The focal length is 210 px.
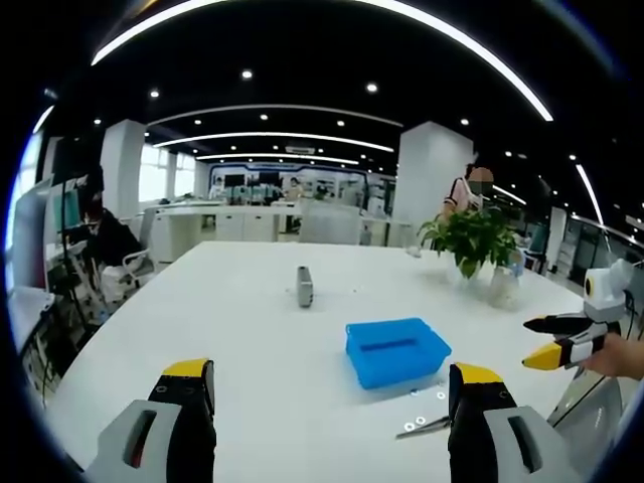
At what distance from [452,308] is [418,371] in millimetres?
347

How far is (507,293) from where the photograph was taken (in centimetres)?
54.9

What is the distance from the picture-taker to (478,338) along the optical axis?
0.41 meters

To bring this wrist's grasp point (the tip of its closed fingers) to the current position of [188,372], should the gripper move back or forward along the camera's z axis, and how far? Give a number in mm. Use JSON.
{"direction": "back", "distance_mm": 45}

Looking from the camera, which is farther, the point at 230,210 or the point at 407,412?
the point at 230,210

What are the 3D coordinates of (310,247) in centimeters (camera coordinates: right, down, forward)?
(-11.4, -7.2, 107.0)

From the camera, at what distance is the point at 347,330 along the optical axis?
356 millimetres

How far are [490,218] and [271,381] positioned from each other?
0.83 metres

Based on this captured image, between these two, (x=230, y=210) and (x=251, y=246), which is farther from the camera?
(x=230, y=210)

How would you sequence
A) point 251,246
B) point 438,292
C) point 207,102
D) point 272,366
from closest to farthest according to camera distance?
point 272,366
point 438,292
point 251,246
point 207,102

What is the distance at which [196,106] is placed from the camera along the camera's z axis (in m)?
2.36

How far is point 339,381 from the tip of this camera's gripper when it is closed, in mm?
235

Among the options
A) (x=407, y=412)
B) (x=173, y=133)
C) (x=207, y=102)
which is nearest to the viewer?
(x=407, y=412)

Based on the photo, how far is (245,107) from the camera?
270.3 centimetres

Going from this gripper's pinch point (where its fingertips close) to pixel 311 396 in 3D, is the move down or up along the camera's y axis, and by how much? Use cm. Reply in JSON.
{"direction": "down", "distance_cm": 14.5}

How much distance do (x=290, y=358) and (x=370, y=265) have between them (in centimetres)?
61.2

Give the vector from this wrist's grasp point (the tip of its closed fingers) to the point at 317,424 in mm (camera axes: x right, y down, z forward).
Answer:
(-24, 161, 109)

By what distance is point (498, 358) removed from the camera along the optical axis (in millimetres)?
334

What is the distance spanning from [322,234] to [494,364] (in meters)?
1.52

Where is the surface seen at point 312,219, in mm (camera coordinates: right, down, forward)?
(-166, -337, 1702)

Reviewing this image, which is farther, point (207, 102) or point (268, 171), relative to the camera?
point (268, 171)

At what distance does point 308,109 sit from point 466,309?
380.8cm

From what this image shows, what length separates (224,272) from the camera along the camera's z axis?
26.28 inches

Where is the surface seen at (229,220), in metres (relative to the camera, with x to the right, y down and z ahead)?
(-1.365, -0.536, 2.545)

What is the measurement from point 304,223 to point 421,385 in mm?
1542

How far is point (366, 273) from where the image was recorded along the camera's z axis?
793 millimetres

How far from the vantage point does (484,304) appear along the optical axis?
0.59 meters
